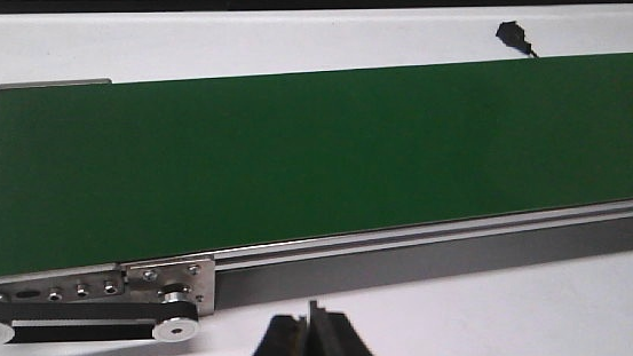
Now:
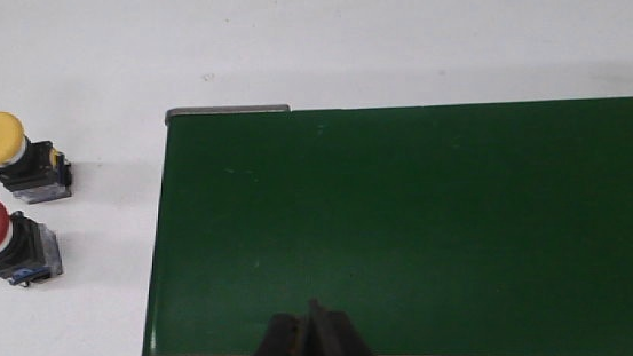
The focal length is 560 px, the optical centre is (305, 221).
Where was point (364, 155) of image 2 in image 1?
[183, 112]
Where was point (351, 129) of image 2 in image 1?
[170, 95]
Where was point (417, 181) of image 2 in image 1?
[230, 127]
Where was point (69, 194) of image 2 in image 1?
out of view
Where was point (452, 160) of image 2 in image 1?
[257, 112]
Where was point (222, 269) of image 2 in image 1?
[53, 202]
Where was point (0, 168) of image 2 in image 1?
out of view
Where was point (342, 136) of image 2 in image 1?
[162, 100]
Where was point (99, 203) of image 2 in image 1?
out of view
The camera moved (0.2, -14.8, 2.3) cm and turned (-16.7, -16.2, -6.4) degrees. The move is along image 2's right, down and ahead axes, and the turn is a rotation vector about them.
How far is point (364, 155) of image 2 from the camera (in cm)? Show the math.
Same point in image 1: (183, 112)
Lens distortion: small
Without the rotation = (183, 112) rotated by (16.7, 16.2, 6.4) degrees = (363, -75)
Disparity in y = -75 - 155 = -230 px
Pixels from centre = -75 - 221 = -296 px
Depth = (focal length * move down - pixels from centre * move ahead) / disparity = (560 * (-14.8) - (-296) * 2.3) / (-230) = (-8288 - (-680.8)) / (-230) = -7607.2 / (-230) = 33.1 cm
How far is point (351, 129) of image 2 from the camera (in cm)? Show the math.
Same point in image 1: (170, 95)
Lens distortion: small
Without the rotation = (170, 95) rotated by (16.7, 16.2, 6.4) degrees = (351, -96)
Disparity in y = -96 - 129 = -225 px
Pixels from centre = -96 - 221 = -317 px
Depth = (focal length * move down - pixels from centre * move ahead) / disparity = (560 * (-14.8) - (-317) * 2.3) / (-225) = (-8288 - (-729.1)) / (-225) = -7558.9 / (-225) = 33.6 cm
